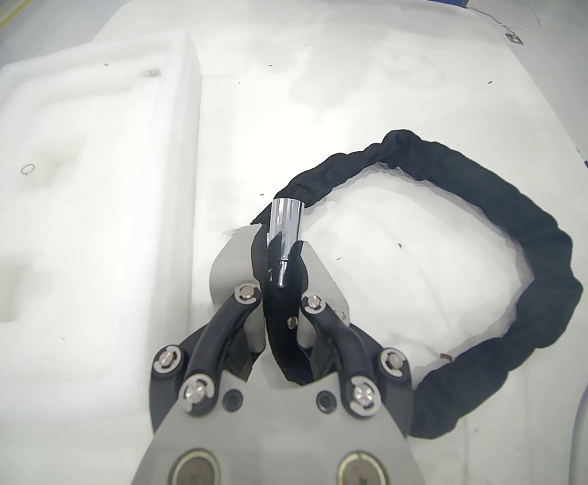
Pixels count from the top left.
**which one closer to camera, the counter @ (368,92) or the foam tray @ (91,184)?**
The foam tray.

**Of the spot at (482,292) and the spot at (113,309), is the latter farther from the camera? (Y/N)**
N.

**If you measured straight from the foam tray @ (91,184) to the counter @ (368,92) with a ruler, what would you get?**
26.3 cm.

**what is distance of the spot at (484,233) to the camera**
16.2 cm.

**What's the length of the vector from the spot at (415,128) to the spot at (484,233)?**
11.5 cm.

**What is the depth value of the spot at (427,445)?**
11.1 cm.

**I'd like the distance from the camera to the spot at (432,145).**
17.6 cm.

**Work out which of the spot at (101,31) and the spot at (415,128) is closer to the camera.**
The spot at (415,128).

